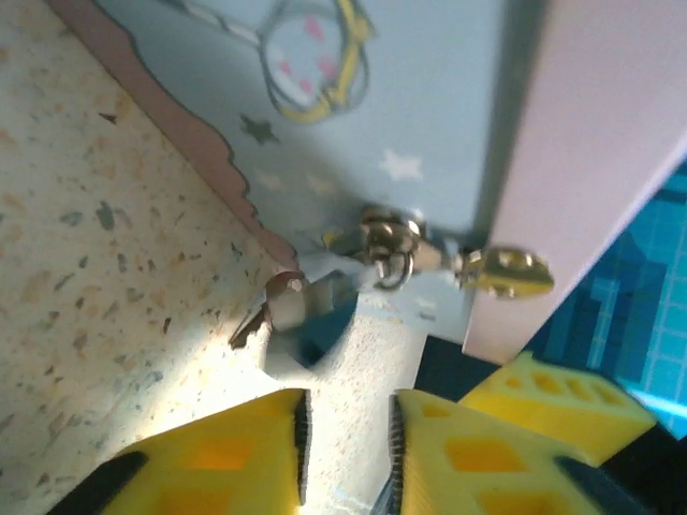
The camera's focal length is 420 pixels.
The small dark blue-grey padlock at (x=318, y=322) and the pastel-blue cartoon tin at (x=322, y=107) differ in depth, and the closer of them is the pastel-blue cartoon tin.
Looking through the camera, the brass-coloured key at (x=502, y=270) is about 75 mm away.
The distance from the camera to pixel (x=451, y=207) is 69 mm.
